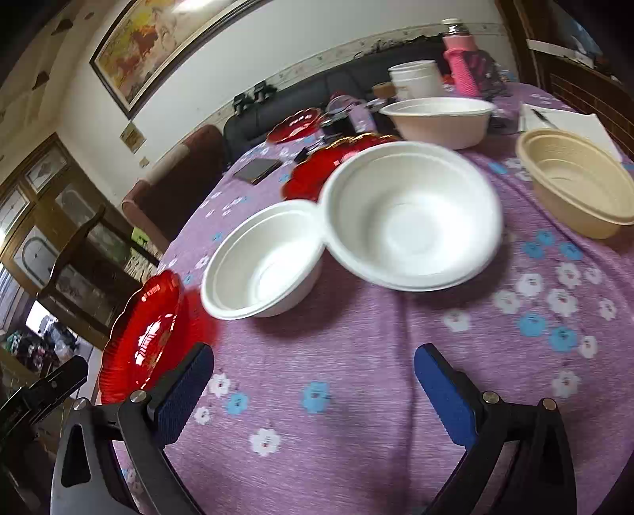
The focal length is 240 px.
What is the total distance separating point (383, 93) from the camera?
278 millimetres

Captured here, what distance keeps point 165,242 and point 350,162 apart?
140.4 centimetres

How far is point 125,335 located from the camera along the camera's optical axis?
0.916ft

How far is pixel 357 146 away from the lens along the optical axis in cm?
28.7

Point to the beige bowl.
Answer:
(574, 186)

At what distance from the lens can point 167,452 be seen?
15.6 centimetres

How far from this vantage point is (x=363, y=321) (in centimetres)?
16.9

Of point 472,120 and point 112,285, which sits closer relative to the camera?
point 472,120

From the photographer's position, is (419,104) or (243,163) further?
(243,163)

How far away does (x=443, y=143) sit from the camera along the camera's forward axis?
0.21 metres

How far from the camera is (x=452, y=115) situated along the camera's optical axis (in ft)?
0.57

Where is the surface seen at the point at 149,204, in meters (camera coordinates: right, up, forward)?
(-0.921, 0.389, 1.105)

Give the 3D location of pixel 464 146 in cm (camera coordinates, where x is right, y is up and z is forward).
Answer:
(17.1, 14.3, 20.8)

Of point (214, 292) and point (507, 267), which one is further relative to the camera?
point (214, 292)

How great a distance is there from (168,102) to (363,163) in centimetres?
220.6

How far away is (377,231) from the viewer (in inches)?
7.86

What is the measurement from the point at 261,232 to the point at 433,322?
18.7 centimetres

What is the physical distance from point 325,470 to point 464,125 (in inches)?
12.52
